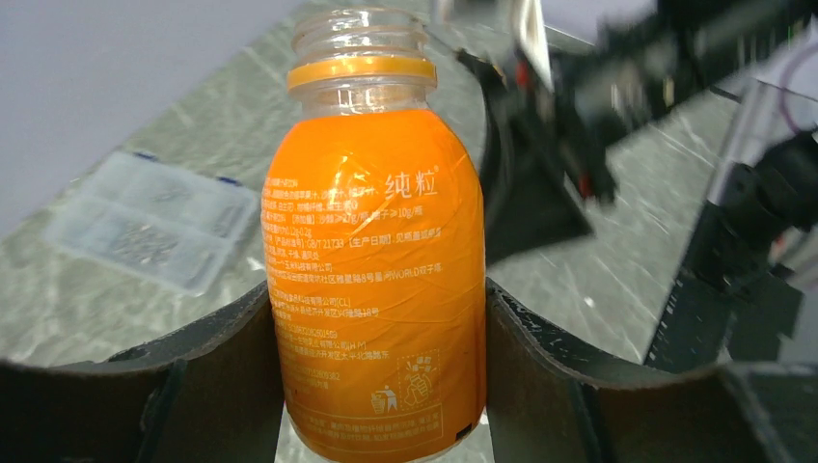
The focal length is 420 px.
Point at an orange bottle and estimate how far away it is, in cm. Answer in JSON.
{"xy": [373, 198], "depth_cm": 9.3}
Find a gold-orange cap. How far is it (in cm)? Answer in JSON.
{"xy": [353, 67], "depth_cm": 9.8}
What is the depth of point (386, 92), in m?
0.101
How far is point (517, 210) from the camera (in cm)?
24.8
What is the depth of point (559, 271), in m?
0.488
